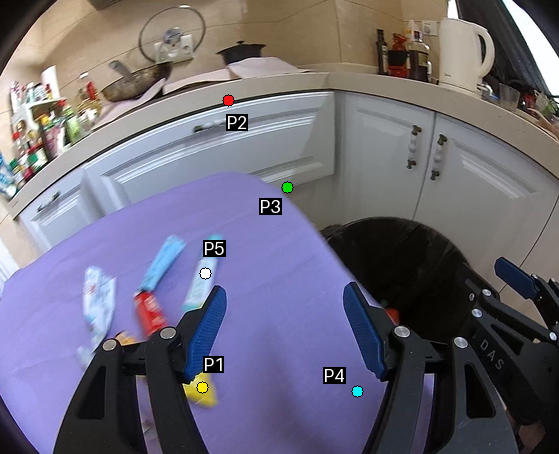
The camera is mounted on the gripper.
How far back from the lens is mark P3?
73.8 cm from the camera.

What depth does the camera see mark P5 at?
Roughly 20.4 cm from the viewpoint.

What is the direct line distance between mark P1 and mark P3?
Roughly 67.6 cm.

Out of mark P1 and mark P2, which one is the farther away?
It's mark P2.

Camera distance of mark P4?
It's 11.1 cm away.

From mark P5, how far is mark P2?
Approximately 50.7 cm.

